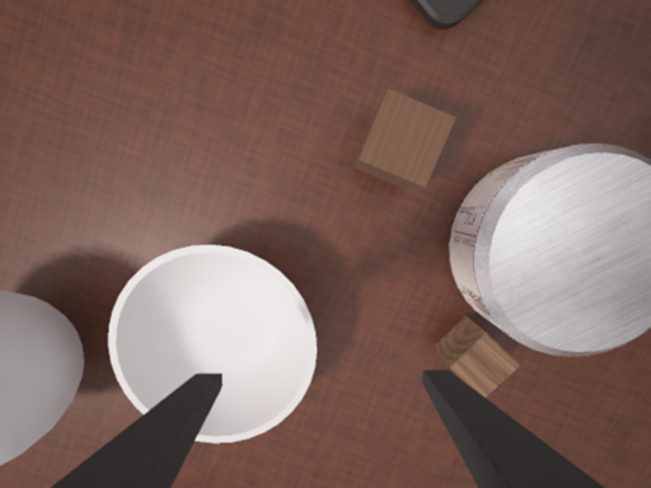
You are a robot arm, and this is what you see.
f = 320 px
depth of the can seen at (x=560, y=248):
123 millimeters
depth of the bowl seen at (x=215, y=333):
161 millimeters
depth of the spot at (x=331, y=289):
162 millimeters
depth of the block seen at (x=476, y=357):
143 millimeters
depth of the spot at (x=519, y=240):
123 millimeters
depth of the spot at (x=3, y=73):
150 millimeters
